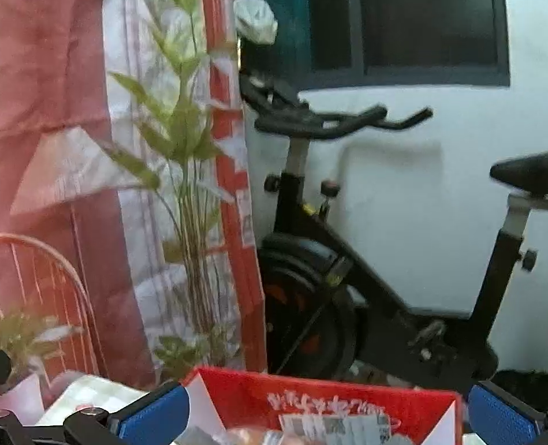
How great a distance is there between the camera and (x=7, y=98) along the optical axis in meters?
0.572

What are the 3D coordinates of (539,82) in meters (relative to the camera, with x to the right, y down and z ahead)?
(0.712, -0.417, 0.992)

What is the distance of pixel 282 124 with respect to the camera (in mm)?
911

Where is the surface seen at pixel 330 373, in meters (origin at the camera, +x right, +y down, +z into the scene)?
(0.164, 0.453, 1.233)

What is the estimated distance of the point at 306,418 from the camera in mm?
452

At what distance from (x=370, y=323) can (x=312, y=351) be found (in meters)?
0.204

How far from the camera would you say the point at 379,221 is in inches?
52.89

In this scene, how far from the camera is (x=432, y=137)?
3.945 feet

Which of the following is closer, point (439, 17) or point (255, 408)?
point (255, 408)

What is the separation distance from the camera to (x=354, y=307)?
116.1 centimetres

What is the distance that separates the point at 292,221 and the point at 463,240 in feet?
1.688

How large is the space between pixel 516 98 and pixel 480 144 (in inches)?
6.96

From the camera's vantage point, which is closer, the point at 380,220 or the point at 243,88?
the point at 243,88

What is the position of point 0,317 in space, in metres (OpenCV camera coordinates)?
(-0.444, 0.132, 0.581)

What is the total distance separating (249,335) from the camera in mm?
1126

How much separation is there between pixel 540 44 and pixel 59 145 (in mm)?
1182

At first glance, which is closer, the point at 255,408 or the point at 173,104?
the point at 255,408

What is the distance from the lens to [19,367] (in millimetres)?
603

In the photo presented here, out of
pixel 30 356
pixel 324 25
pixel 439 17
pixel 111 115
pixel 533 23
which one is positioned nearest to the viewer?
pixel 30 356

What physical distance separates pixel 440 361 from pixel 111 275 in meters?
0.847

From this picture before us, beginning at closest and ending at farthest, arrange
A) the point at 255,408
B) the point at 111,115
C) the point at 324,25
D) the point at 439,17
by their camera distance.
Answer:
1. the point at 255,408
2. the point at 111,115
3. the point at 439,17
4. the point at 324,25

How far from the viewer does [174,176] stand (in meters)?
0.902

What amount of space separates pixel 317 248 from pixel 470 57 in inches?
30.78
